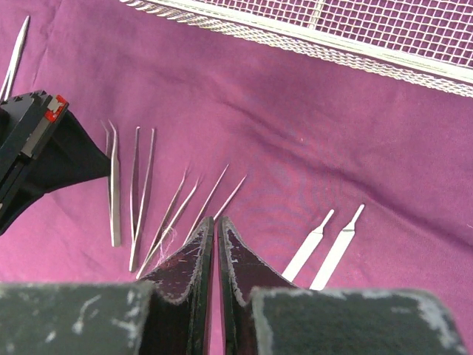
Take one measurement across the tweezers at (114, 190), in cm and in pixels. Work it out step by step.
True size ≈ 12.0 cm
Opposite edges: (109, 120), (118, 246)
Apparent size = √((118 - 109)² + (246 - 120)²) = 126 px
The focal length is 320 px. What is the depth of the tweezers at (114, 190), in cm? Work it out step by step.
Depth = focal length · true size / apparent size = 320 · 12.0 / 126 = 30.5 cm
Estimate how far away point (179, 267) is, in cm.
8.7
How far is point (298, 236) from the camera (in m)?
0.249
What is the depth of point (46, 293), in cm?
3.3
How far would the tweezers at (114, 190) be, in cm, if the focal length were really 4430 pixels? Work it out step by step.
Depth = focal length · true size / apparent size = 4430 · 12.0 / 126 = 421.9 cm
